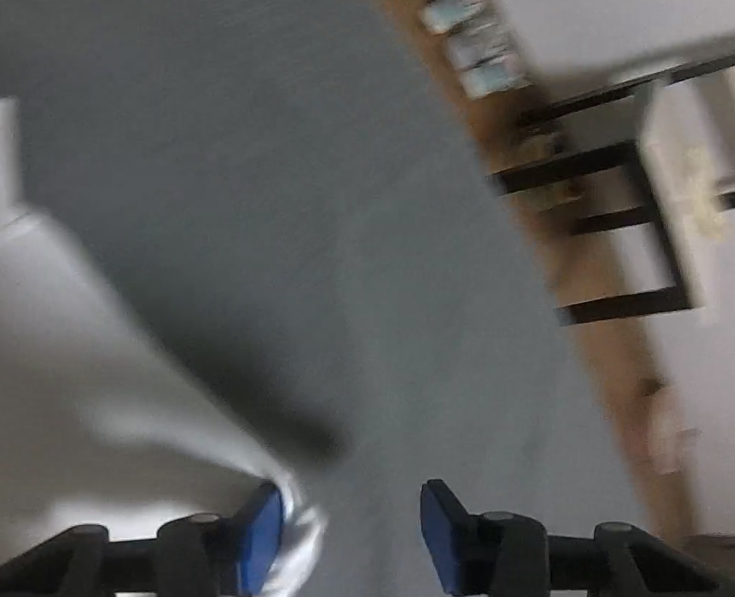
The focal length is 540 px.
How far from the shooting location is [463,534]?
97mm

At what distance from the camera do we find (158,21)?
0.488 ft

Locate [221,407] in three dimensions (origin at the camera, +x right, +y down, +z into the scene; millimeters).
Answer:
(-41, 30, 147)

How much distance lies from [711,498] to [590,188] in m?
1.472

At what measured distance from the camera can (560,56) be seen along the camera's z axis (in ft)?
4.021

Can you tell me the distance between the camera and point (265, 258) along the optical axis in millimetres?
166

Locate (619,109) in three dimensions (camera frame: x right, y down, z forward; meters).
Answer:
(0.596, -0.466, 1.141)

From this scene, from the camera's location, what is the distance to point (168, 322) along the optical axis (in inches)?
5.58

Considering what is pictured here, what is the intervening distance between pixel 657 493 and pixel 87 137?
2.104 meters

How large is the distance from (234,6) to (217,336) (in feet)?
0.381

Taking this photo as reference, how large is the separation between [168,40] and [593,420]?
0.294 m

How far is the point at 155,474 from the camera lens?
0.132 meters

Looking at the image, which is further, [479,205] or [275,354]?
[479,205]

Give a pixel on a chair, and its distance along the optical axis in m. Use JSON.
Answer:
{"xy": [709, 168], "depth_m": 0.982}

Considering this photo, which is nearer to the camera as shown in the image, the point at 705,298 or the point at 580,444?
the point at 580,444

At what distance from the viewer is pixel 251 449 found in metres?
0.152

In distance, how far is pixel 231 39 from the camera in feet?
0.543

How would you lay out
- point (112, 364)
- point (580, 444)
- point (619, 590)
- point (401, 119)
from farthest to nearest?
1. point (580, 444)
2. point (401, 119)
3. point (112, 364)
4. point (619, 590)
